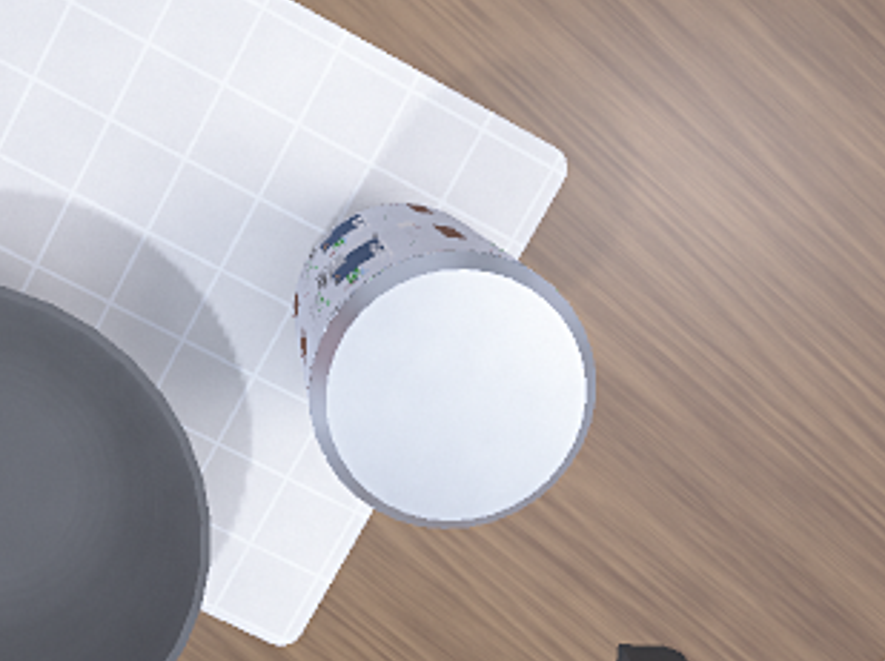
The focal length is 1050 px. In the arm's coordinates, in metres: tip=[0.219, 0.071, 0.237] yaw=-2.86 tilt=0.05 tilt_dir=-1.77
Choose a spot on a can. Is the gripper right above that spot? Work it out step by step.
Can: at (439, 367)
Spot straight below the gripper: (227, 239)
Offset right in the picture ≈ 0.056 m
Offset up in the picture ≈ -0.014 m
Picture right, in the arm's axes = (cos(yaw), sin(yaw)) = (cos(-2.86), sin(-2.86)) = (-0.961, -0.278)
Picture up, in the arm's axes = (-sin(yaw), cos(yaw)) = (0.278, -0.961)
Move = offset right * picture right + offset up * picture up = 0.056 * (-0.961, -0.278) + (-0.014) * (0.278, -0.961) = (-0.058, -0.002) m
Target = tip + move = (0.219, 0.071) + (-0.058, -0.002) = (0.161, 0.069) m
Length of the move = sqrt((-0.058)^2 + (-0.002)^2) = 0.058 m
Lined up (within 0.02 m)? 0.058 >= 0.02, so no
